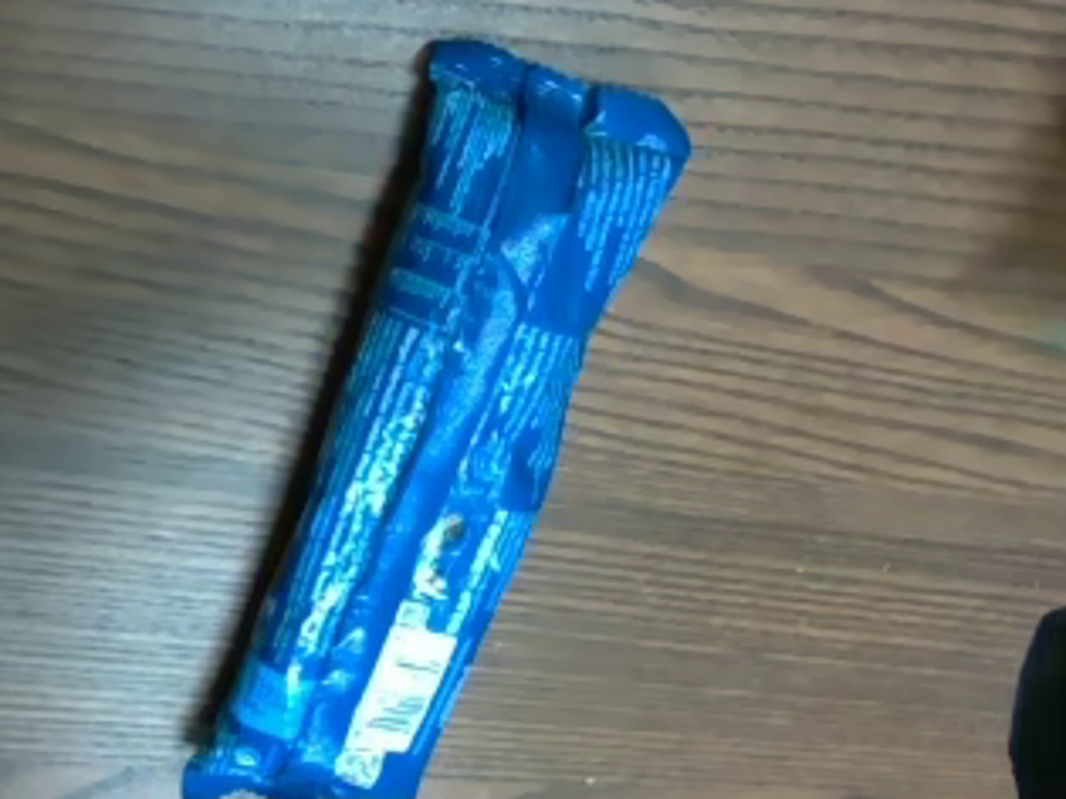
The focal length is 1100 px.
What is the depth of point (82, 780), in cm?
28.2
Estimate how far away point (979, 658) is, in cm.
34.1
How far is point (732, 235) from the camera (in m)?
0.276
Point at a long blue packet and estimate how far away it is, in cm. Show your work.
Pixel: (451, 468)
Opposite edges: (308, 414), (542, 493)
Size in pixels = sqrt((542 - 308)^2 + (493 - 414)^2) = 247 px
True size ≈ 5.9 cm
Depth = focal length * true size / size in pixels = 1100 * 5.9 / 247 = 26.3 cm
